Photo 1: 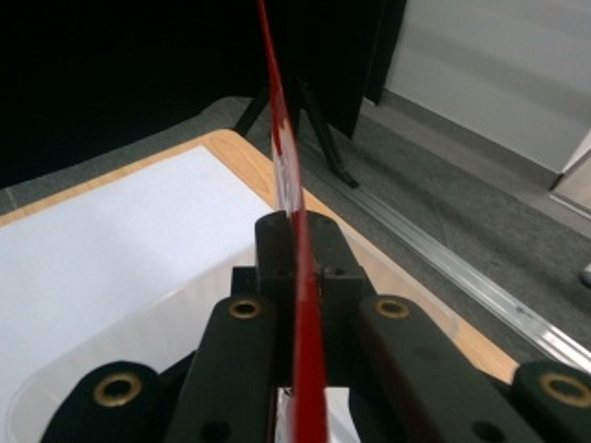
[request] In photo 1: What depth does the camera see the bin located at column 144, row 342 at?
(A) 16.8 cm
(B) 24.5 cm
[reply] B
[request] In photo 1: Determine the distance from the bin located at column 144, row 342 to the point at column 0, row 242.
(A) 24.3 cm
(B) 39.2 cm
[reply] A
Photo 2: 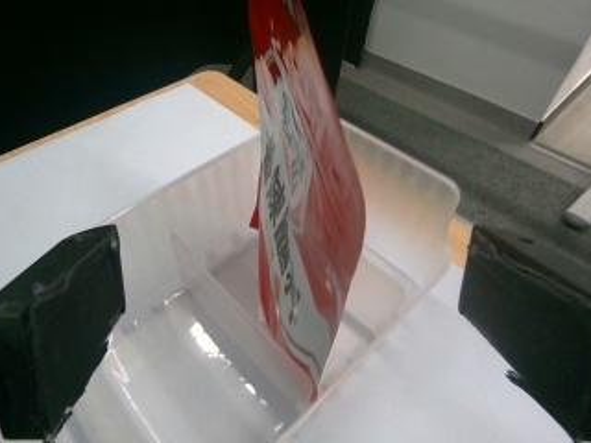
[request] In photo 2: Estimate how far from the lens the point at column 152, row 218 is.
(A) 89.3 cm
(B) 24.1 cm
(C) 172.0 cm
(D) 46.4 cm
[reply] B
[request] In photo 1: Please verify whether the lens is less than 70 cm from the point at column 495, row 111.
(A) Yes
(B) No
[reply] B
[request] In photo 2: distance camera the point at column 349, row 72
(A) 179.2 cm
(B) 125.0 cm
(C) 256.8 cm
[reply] A
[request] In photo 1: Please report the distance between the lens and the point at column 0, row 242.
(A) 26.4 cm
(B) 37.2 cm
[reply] B
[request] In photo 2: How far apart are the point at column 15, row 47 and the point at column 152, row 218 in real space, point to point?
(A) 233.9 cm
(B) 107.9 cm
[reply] B
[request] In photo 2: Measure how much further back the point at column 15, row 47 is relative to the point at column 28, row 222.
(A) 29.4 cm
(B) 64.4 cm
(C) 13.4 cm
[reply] B
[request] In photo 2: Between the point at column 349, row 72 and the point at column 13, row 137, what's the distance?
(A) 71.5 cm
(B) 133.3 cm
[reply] B
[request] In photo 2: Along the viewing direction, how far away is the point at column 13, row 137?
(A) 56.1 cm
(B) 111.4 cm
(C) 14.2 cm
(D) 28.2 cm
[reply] B
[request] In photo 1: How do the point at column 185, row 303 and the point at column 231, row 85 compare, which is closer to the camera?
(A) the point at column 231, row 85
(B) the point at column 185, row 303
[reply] B
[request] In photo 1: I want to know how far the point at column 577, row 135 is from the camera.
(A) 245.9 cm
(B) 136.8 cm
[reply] B
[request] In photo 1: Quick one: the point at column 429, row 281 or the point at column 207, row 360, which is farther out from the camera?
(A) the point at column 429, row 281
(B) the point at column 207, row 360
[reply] A
